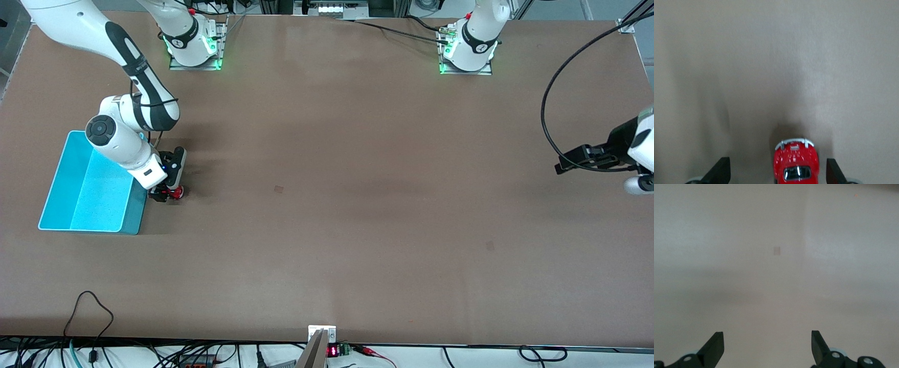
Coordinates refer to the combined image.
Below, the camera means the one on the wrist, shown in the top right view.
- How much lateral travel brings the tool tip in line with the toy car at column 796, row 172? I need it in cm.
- My estimate is 1.6 centimetres to the right.
